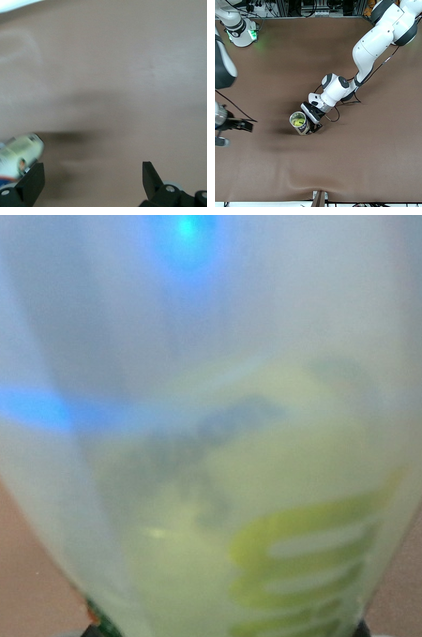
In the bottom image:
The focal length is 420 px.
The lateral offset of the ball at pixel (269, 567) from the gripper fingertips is 1.3 centimeters right.
